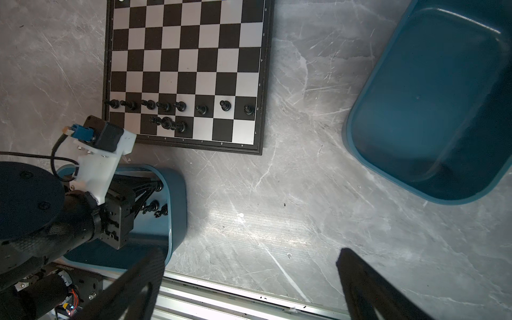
**Pushing the white screwed bracket rightward: does that bring it nearer the image centre?**
yes

**If the white screwed bracket slid sideways at a constant speed, which way, left or right, would get it out of the photo sooner?**
left

